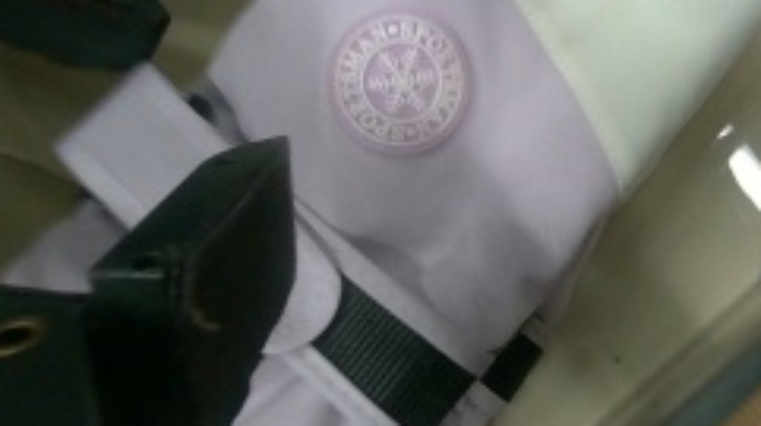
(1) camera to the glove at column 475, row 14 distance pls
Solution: 14.5cm
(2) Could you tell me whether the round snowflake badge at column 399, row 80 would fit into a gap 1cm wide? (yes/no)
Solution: no
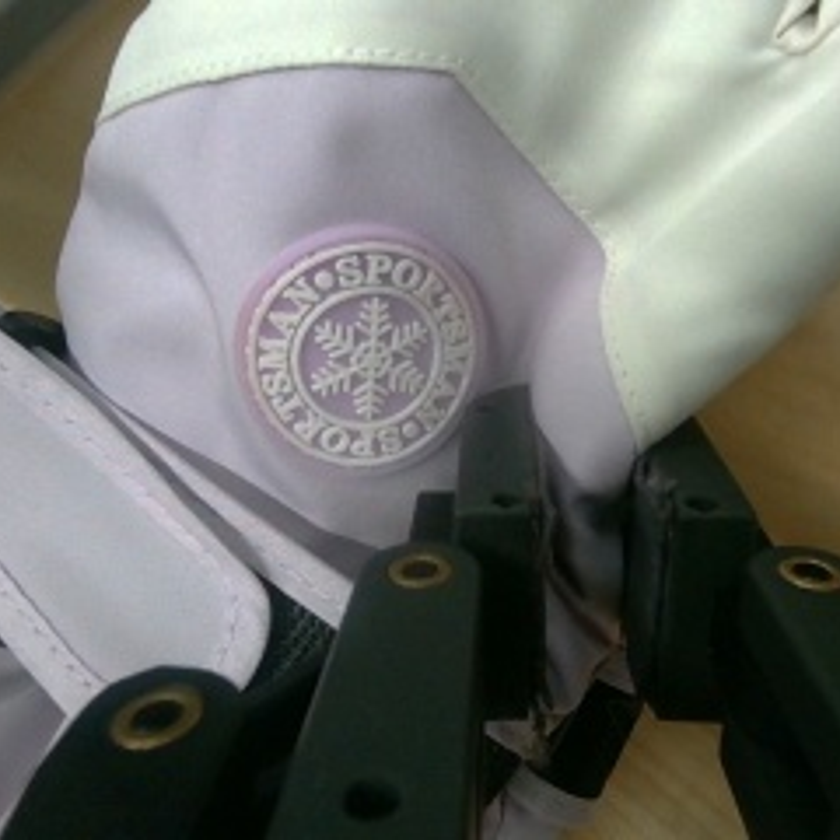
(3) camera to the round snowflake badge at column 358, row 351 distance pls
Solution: 8.3cm
